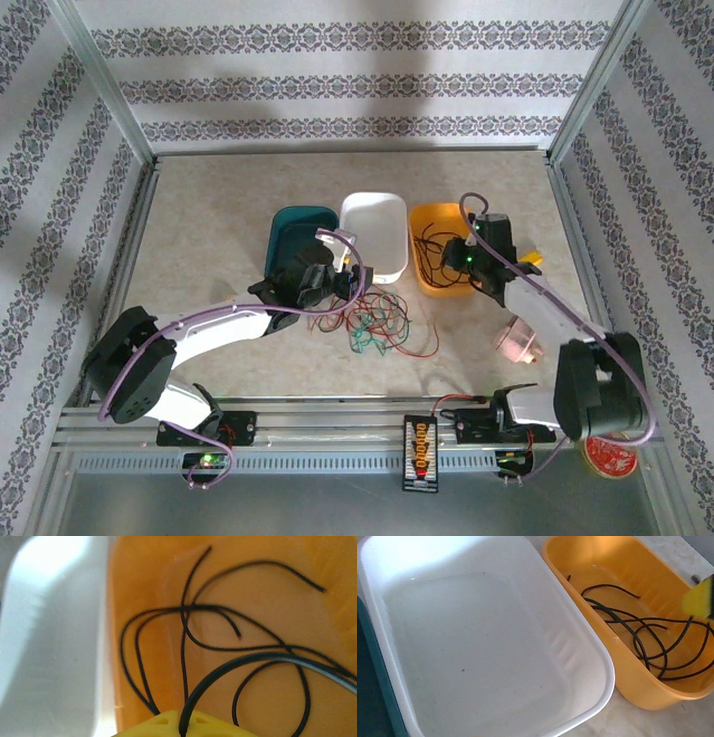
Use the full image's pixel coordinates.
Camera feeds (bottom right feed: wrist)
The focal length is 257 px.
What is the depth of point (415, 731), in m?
0.153
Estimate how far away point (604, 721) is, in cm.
26.5
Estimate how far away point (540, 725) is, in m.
0.242
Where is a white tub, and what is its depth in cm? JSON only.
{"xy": [487, 663], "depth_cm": 26.1}
